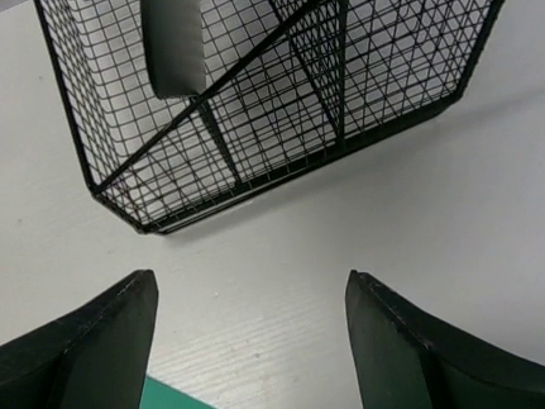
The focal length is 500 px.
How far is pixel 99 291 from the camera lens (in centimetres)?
35.9

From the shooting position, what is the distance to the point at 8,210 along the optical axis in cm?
39.1

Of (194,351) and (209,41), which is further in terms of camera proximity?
(209,41)

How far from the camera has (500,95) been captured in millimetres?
370

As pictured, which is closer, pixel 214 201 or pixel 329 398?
pixel 329 398

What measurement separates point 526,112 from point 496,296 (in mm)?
136

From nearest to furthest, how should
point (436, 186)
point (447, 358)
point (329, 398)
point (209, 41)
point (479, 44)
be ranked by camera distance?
point (447, 358) → point (479, 44) → point (329, 398) → point (436, 186) → point (209, 41)

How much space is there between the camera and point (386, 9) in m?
0.389

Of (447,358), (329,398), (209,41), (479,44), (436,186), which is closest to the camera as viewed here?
(447,358)

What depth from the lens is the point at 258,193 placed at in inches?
14.44

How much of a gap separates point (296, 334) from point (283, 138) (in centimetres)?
14.3

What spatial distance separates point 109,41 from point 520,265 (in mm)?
369

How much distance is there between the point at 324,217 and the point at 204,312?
10.8 centimetres

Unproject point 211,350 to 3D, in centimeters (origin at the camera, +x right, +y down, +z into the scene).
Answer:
(-4.1, 9.9, 33.6)

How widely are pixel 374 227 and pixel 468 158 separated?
0.271 ft

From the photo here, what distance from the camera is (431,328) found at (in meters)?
0.097

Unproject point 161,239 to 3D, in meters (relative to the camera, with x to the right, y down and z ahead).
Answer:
(-0.083, 0.026, 0.366)

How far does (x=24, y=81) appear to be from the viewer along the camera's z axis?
43.0cm

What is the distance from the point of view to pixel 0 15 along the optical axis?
45.8 cm

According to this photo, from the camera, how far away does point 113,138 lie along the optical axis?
1.313 ft

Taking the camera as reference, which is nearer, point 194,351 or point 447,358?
point 447,358

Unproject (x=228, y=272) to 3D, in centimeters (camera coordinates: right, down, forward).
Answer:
(-3.2, 4.8, 35.2)

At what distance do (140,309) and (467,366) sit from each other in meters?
0.084
